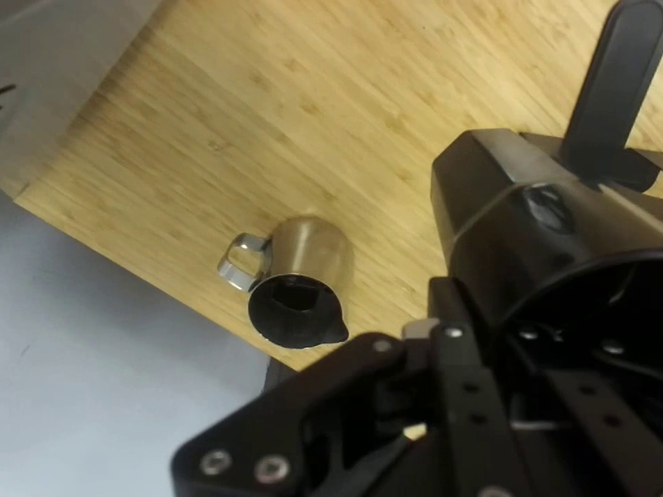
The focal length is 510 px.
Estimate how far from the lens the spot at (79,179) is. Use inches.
Approx. 17.0 inches
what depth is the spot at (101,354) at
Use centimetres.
Approx. 63.7 centimetres
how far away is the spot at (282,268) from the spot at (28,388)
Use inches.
Approx. 14.3 inches
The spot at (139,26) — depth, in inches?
Approx. 12.3 inches
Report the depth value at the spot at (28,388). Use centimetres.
Approx. 56.3 centimetres
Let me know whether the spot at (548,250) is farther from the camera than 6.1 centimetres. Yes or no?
Yes
